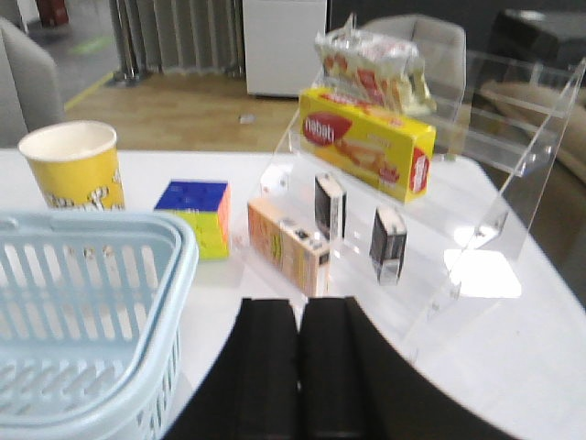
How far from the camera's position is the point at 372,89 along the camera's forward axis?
542mm

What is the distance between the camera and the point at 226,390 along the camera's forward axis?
0.08 meters

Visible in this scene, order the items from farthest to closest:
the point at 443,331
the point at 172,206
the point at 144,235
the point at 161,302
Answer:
the point at 172,206, the point at 443,331, the point at 144,235, the point at 161,302

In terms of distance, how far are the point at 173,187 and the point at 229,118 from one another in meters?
2.62

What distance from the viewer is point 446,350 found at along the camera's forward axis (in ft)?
1.73

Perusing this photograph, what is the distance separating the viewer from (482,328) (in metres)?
0.56

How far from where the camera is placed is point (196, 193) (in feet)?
2.10

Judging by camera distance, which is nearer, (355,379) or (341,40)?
(355,379)

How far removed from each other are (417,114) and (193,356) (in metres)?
0.38

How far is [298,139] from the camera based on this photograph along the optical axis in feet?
2.07

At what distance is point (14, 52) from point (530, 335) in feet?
5.68

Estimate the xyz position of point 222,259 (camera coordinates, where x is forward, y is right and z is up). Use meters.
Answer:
(0.659, -0.100, -0.074)

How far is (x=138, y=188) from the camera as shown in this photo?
834 mm

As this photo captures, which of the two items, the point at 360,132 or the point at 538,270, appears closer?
the point at 360,132

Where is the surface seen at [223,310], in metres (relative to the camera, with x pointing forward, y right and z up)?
(0.576, -0.085, -0.129)

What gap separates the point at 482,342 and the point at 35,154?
1.963 ft

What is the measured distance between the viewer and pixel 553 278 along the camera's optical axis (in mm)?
633

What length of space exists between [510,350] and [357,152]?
290 mm

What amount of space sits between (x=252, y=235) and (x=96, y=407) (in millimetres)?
404

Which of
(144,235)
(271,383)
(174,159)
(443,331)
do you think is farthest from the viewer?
(174,159)

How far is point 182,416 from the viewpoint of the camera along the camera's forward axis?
0.242 ft

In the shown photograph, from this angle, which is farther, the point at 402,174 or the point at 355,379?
the point at 402,174

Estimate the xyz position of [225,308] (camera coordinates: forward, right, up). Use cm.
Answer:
(57.9, -8.3, -12.7)
